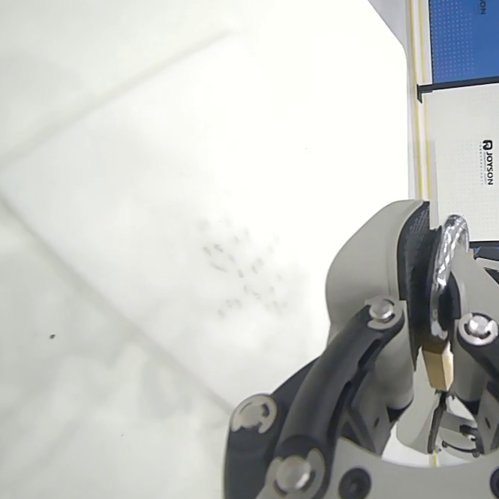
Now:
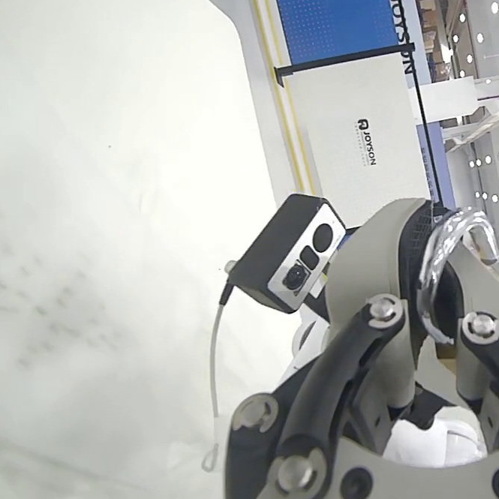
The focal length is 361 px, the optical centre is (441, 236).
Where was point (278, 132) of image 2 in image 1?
[409, 142]
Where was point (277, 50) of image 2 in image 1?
[422, 69]
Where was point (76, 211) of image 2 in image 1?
[277, 197]
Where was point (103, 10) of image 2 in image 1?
[319, 34]
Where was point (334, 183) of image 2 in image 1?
[450, 197]
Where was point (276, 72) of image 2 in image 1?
[418, 89]
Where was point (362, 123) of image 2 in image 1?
[486, 143]
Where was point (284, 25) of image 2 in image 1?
[432, 47]
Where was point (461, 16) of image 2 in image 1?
out of view
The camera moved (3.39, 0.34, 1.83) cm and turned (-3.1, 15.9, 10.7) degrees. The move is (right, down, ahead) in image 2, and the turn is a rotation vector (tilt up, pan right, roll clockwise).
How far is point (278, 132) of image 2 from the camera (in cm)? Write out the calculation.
Match in image 1: (409, 142)
Lens distortion: small
Without the rotation = (409, 142) rotated by (3.1, -15.9, -10.7) degrees = (281, 131)
Disparity in x = 281 − 278 = 3 px, too small to triangulate
Depth by eye ≈ 266.5 cm
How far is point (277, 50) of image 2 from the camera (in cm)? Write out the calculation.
Match in image 1: (422, 69)
Lens distortion: small
Without the rotation = (422, 69) rotated by (3.1, -15.9, -10.7) degrees = (279, 49)
Disparity in x = 279 − 277 = 2 px, too small to triangulate
Depth by eye ≈ 272.0 cm
